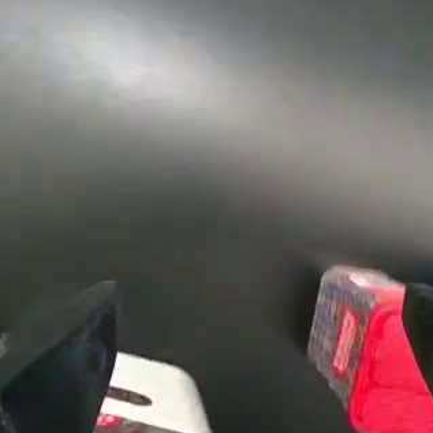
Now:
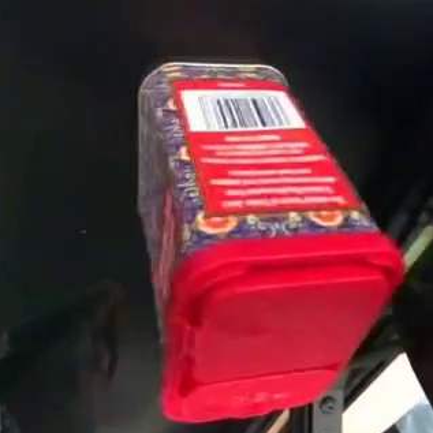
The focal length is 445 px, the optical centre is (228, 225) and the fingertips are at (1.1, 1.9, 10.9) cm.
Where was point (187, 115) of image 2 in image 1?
[352, 279]
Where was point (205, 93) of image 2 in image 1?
[357, 273]
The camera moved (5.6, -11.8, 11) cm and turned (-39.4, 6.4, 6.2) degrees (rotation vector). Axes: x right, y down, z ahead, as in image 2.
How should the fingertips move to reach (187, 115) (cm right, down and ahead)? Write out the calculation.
In image 1: (352, 279)
Lens distortion: small
Corrected for the turn = (352, 279) rotated by (39.4, -6.4, -6.2) degrees = (303, -69)
Disparity in y = -69 − 115 = -184 px
Pixels from centre = -69 − 225 = -294 px
Depth = (focal length × move down − pixels from centre × move ahead) ÷ disparity = (445 × (-11.8) − (-294) × 11) ÷ (-184) = (-5251 − (-3234)) ÷ (-184) = -2017 ÷ (-184) = 11.0 cm
Right of the camera = (x − centre x) × depth ÷ focal length = (187 − 228) × 11.0 ÷ 445 = -1.0 cm
Down from the camera = (y − centre y) × depth ÷ focal length = (115 − 225) × 11.0 ÷ 445 = -2.7 cm
Offset = (right, down, depth) − fingertips = (-1.0, -2.7, 11.0) − (1.1, 1.9, 10.9) = (-2.1, -4.6, 0.1) cm
Between the fingers? no
